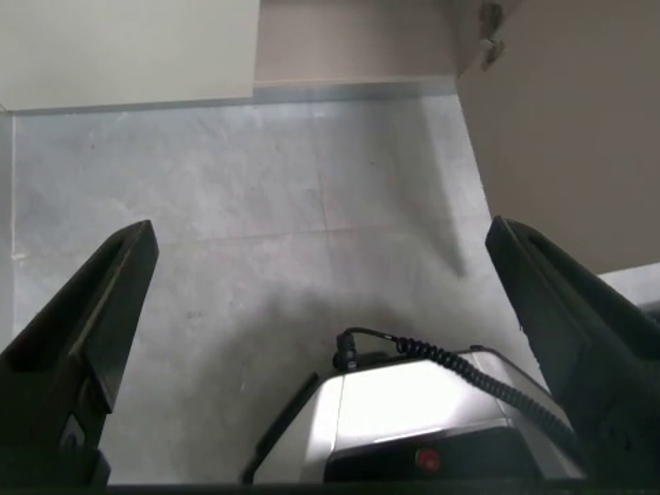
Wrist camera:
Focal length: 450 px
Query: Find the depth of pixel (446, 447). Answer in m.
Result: About 0.57 m.
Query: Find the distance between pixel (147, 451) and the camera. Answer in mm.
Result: About 706 mm.
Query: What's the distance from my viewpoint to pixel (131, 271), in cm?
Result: About 14 cm.
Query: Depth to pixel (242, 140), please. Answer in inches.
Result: About 34 in.
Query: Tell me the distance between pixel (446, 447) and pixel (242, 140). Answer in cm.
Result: About 64 cm.
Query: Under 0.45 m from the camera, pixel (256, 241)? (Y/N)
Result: N.
